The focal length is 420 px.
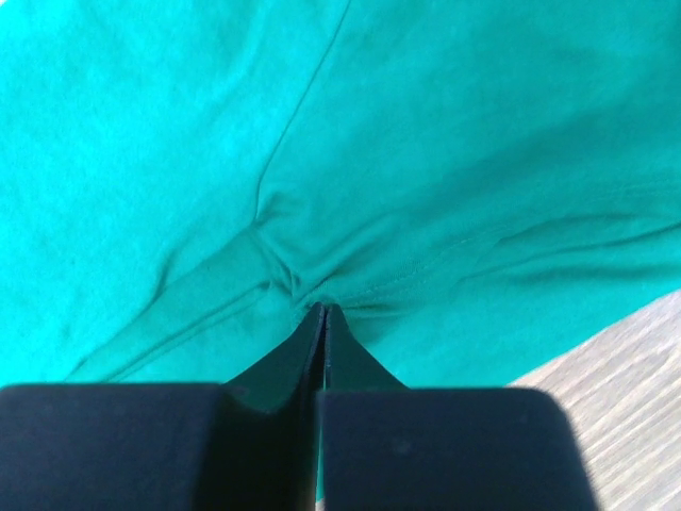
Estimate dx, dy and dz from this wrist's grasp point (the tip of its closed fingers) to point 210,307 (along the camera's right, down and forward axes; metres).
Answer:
(-0.047, 0.000, 0.018)

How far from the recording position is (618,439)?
20.8 cm

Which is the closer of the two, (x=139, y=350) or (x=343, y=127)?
(x=343, y=127)

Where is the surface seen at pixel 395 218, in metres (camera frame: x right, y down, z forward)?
(0.019, -0.016, 0.156)

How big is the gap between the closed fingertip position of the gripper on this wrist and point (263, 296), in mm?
32

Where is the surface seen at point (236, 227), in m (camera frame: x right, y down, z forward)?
(-0.039, -0.012, 0.154)

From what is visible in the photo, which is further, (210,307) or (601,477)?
(601,477)

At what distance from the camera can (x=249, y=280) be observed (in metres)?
0.17

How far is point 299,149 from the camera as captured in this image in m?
0.15

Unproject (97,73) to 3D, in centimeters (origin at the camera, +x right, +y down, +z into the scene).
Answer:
(-8.3, -6.3, 13.9)

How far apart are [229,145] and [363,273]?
68 millimetres

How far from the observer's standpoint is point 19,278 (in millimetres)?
159

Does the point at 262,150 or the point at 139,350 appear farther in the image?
the point at 139,350

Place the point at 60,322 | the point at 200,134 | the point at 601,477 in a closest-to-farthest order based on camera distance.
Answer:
the point at 200,134, the point at 60,322, the point at 601,477

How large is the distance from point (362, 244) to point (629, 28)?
0.12 meters

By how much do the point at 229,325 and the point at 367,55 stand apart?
114 millimetres

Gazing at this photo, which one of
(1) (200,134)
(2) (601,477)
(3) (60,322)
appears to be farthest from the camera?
(2) (601,477)

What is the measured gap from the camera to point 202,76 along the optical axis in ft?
0.46

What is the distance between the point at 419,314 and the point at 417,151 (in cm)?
6.6

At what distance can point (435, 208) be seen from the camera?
15.5 cm

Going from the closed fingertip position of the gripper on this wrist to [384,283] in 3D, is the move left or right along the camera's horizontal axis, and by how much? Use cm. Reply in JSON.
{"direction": "right", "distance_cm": 2.3}

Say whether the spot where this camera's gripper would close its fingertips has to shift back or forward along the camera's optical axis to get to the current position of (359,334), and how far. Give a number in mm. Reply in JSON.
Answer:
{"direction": "forward", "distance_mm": 25}

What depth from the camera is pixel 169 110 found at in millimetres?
143

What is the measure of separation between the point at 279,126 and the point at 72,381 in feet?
0.45

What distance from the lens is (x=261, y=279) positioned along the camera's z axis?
165mm

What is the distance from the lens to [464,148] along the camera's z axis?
151 mm

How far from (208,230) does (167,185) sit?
2.1 cm
